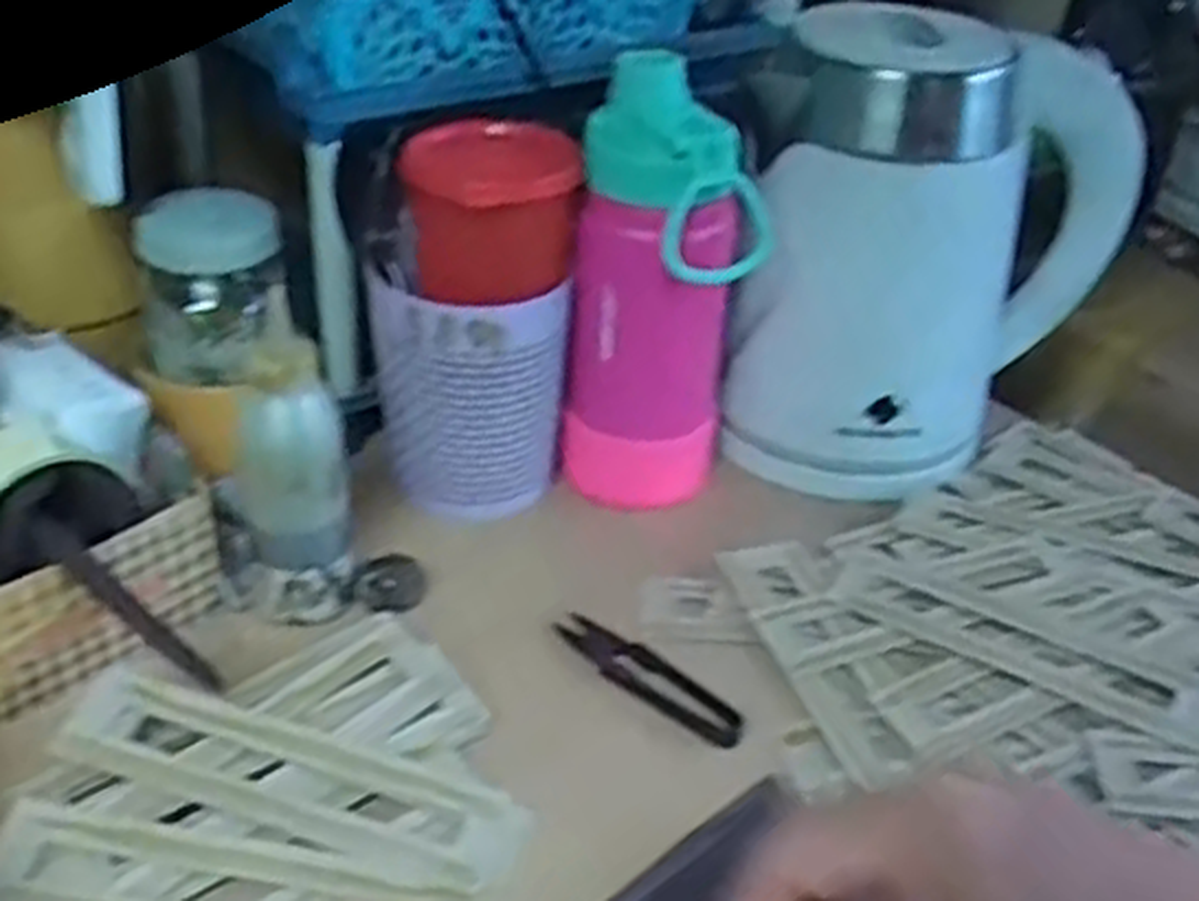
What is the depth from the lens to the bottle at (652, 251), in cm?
58.1
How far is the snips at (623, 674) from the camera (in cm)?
52.0
